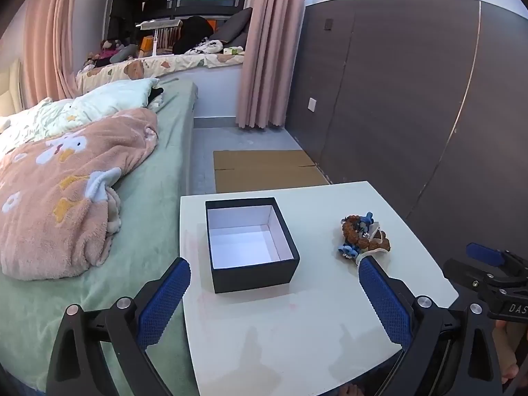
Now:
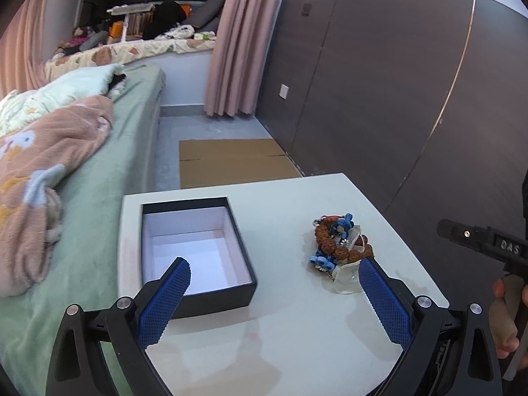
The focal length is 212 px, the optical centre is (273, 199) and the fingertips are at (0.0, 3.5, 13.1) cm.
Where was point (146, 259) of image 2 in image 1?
[210, 245]
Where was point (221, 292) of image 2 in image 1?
[272, 264]
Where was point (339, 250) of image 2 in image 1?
[362, 240]
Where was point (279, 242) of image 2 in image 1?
[313, 236]
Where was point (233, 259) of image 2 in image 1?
[277, 247]
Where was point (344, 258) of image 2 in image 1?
[365, 247]
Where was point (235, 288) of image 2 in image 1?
[281, 262]
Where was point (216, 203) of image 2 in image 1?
[265, 202]
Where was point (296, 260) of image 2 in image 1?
[327, 251]
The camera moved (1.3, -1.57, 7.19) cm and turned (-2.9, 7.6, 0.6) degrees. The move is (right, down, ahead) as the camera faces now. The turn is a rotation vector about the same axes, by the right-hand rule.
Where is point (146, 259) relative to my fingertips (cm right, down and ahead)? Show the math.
In image 1: (210, 245)
Lens distortion: too large to triangulate
Depth ≈ 18.7 cm
Right of the camera ≈ -13.3 cm
Down from the camera ≈ 6.2 cm
From the fingertips = (right, down, depth) - fingertips = (-13.3, 6.2, 18.7) - (0.0, 3.5, 13.1) = (-13.3, 2.7, 5.6) cm
Would the fingertips close on that exact spot? no
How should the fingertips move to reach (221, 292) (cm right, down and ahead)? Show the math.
In image 1: (272, 264)
Lens distortion: too large to triangulate
Depth ≈ 16.3 cm
Right of the camera ≈ -4.4 cm
Down from the camera ≈ 7.8 cm
From the fingertips = (right, down, depth) - fingertips = (-4.4, 7.8, 16.3) - (0.0, 3.5, 13.1) = (-4.4, 4.3, 3.2) cm
Would the fingertips close on that exact spot? no
